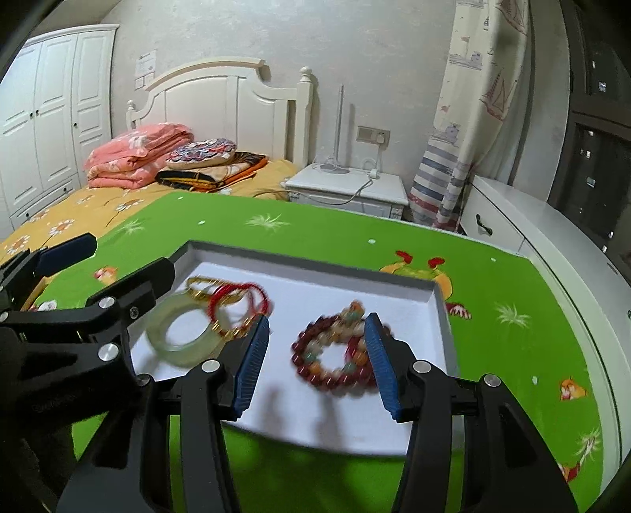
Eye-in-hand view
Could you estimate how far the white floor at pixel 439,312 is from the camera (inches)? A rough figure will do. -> about 8 inches
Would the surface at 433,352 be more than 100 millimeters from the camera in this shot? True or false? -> true
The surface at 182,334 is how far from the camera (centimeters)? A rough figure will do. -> about 20 centimeters
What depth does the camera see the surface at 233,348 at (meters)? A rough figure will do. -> about 0.09 meters
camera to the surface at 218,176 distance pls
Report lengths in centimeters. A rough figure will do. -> about 97 centimeters
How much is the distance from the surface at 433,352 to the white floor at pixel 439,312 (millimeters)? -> about 40 millimeters
